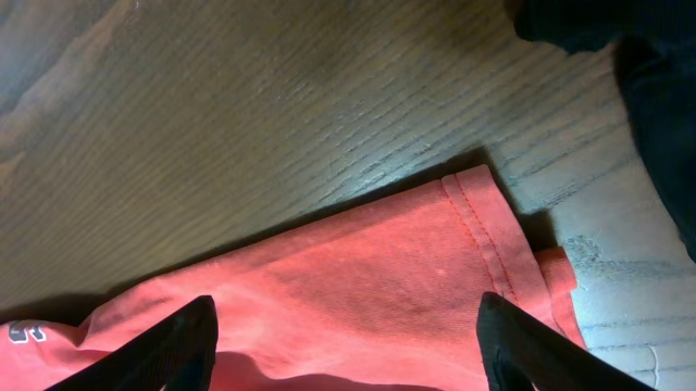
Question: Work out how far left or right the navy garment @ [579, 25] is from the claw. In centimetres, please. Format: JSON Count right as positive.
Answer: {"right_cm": 6.3}

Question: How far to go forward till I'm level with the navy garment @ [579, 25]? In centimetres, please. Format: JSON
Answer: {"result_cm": 3.3}

